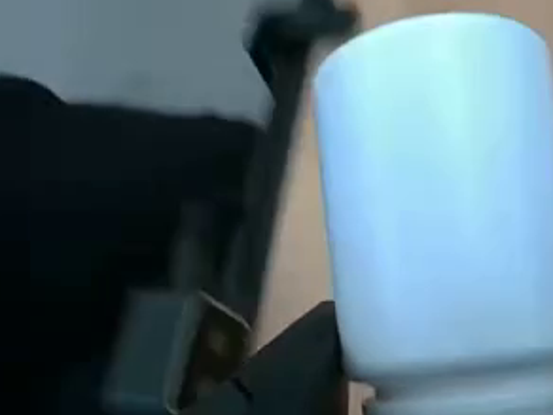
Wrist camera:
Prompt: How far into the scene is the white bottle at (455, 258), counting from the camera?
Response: 7.9 centimeters.

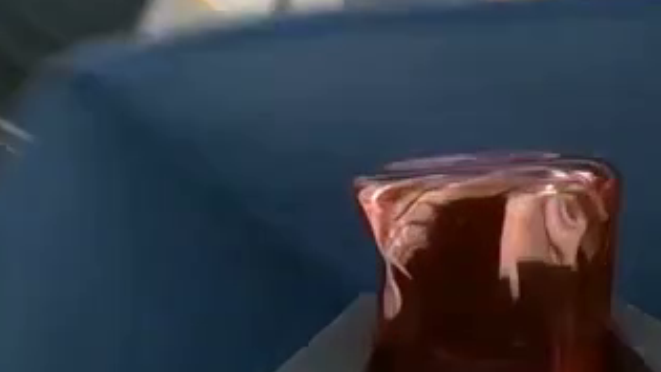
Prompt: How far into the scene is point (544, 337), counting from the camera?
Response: 8.0 centimeters.

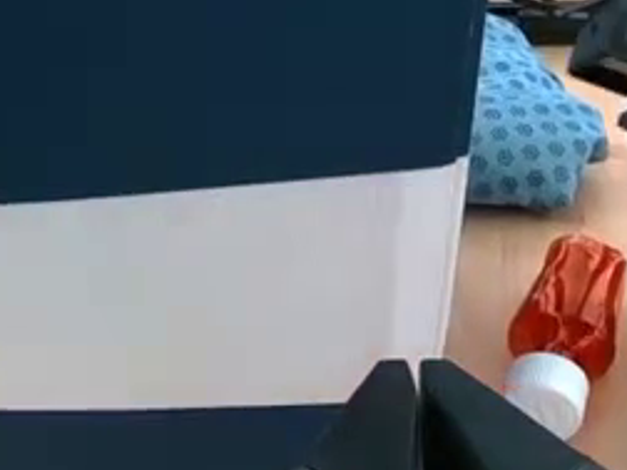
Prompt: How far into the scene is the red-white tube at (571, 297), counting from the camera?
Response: 33.2 centimeters.

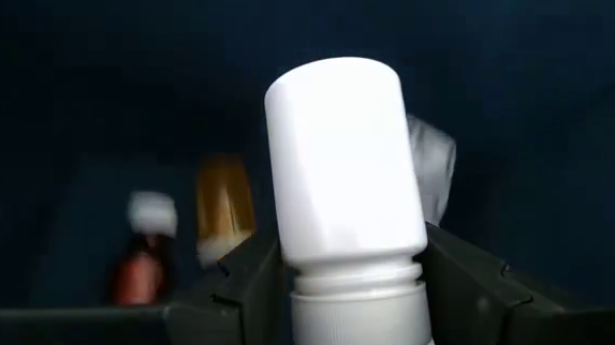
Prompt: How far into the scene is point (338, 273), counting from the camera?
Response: 8.2 centimeters.

